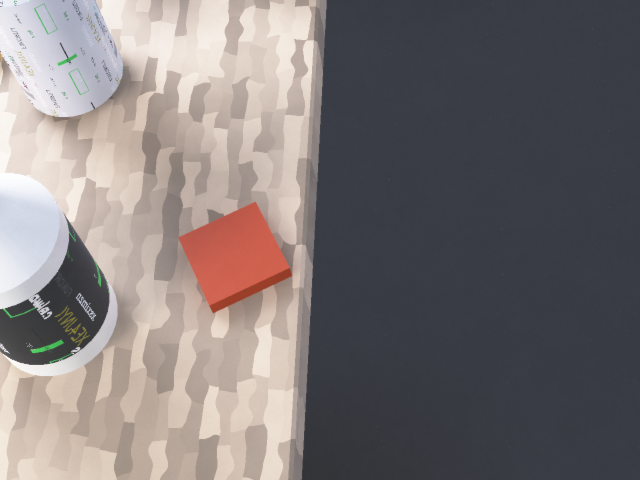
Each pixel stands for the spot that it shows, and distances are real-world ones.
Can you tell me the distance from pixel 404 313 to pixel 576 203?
27.7cm

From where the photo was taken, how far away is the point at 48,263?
0.519 meters

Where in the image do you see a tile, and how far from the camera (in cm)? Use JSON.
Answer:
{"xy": [235, 257], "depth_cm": 60.2}

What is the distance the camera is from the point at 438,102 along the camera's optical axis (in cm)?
162.2

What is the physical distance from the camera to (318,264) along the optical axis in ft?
4.987

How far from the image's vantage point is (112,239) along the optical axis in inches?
24.76

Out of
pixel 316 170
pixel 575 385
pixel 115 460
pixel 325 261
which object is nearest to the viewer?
pixel 115 460

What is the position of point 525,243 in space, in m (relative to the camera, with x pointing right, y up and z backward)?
(0.271, -0.005, -1.493)

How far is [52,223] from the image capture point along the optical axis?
1.714 feet

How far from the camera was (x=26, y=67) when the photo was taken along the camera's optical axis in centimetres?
62.8

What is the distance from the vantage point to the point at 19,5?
58.3cm

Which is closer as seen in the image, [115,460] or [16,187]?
[16,187]

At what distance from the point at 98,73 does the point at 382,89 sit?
1.027 meters

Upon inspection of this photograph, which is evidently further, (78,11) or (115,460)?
(78,11)

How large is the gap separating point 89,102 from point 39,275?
0.567 feet

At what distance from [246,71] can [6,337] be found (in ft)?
0.724

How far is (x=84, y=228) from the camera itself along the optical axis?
63.5 centimetres

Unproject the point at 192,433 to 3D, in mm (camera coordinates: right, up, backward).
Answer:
(-64, -97, -567)
